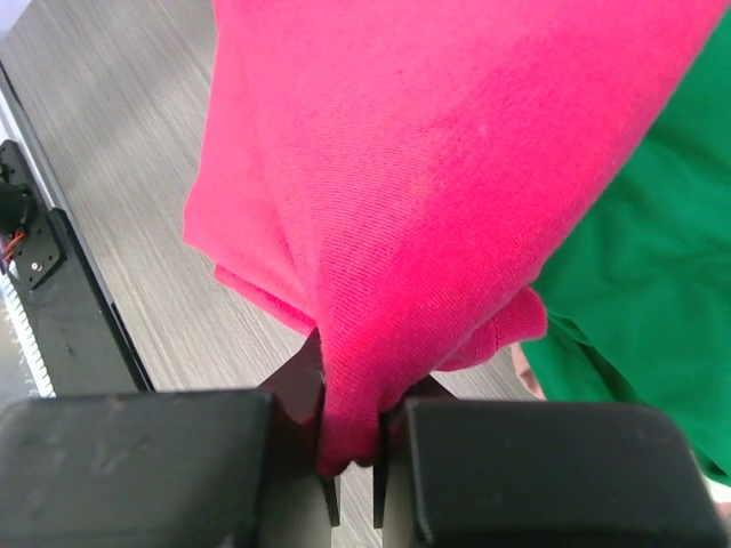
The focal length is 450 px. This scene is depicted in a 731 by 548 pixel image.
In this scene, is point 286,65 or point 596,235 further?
point 596,235

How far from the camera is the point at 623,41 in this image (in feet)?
0.36

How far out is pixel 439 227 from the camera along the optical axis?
0.309 feet

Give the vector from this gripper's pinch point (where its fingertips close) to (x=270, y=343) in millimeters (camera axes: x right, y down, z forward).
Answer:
(-84, 44, 249)

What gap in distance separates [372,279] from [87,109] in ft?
1.92

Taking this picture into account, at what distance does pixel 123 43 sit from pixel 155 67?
67 millimetres

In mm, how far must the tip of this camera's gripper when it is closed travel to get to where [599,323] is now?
132

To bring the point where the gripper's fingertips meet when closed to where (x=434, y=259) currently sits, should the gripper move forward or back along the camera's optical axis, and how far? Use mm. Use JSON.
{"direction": "back", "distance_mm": 60}

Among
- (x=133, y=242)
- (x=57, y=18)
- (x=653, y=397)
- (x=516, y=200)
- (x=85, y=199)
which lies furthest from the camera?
(x=57, y=18)

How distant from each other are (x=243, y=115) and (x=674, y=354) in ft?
0.70

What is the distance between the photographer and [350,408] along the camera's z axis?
78mm

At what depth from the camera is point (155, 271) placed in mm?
459

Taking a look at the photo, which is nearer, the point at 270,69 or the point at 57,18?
the point at 270,69

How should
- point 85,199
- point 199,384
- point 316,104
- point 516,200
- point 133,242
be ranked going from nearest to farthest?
point 516,200 < point 316,104 < point 199,384 < point 133,242 < point 85,199

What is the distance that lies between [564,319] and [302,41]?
0.18m

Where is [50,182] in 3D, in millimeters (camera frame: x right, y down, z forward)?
(-385, -111, 538)

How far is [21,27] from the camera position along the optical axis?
0.59 m

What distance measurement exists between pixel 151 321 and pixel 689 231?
451 mm

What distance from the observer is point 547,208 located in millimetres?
95

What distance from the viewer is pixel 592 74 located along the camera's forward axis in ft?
0.35

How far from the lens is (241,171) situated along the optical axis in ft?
0.57

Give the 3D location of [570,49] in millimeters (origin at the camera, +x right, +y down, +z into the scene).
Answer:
(50, -55, 109)

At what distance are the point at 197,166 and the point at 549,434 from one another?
0.47 m

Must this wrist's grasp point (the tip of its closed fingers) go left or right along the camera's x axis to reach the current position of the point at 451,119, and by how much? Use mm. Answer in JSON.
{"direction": "right", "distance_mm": 24}

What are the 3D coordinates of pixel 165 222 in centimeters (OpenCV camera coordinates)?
(-20.9, -5.3, 46.0)

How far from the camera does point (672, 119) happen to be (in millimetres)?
209

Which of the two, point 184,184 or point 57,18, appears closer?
point 184,184
